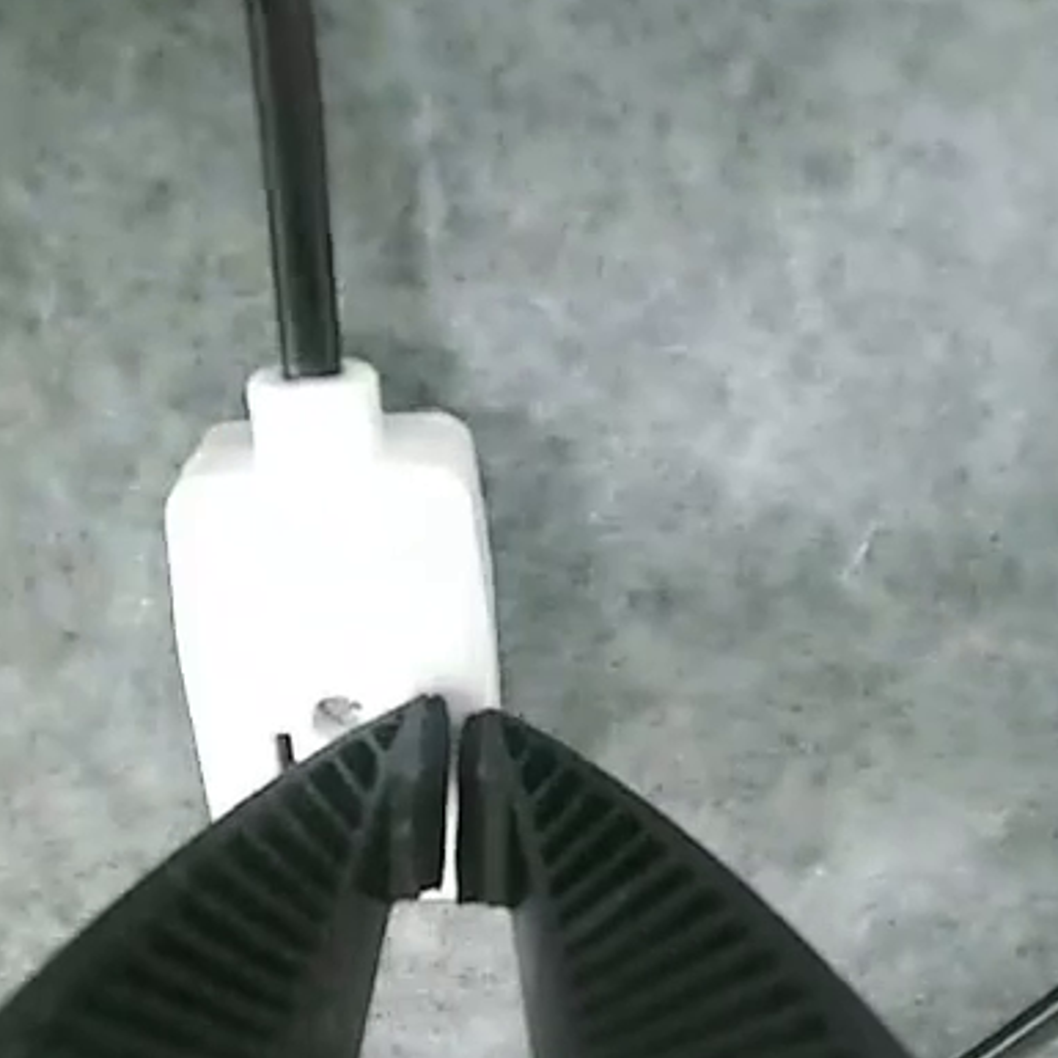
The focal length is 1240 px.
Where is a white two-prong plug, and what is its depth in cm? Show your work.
Location: (328, 529)
Edge pixels: (174, 601), (487, 559)
Size in the image = √((487 − 174)² + (601 − 559)²) = 316 px
Physical size ≈ 2.9 cm
Depth = focal length × physical size / size in the image = 1240 × 2.9 / 316 = 11.4 cm
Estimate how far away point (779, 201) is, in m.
0.114
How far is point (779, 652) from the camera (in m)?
0.136
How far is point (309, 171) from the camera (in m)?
0.105
